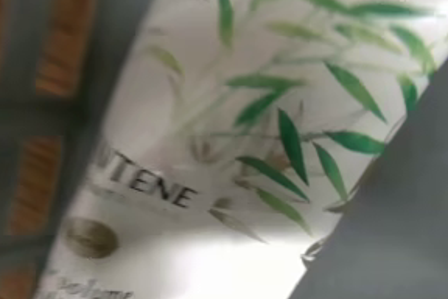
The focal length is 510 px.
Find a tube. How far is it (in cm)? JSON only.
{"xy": [302, 28], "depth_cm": 9.2}
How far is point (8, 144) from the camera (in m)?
0.116
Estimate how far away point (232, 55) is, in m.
0.096
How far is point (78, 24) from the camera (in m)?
0.120
